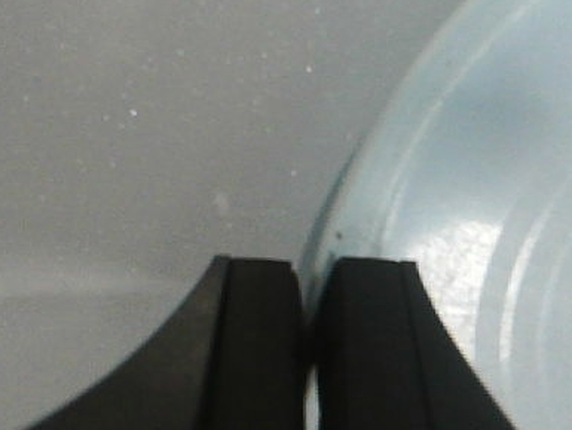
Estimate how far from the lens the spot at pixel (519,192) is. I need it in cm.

around 13.2 centimeters

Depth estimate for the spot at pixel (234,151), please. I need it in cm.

around 12.3 centimeters

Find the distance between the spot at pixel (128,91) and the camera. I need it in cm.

around 11.8 centimeters

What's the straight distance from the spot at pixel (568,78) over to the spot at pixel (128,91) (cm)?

around 7.6 centimeters

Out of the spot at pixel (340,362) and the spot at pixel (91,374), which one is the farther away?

the spot at pixel (91,374)

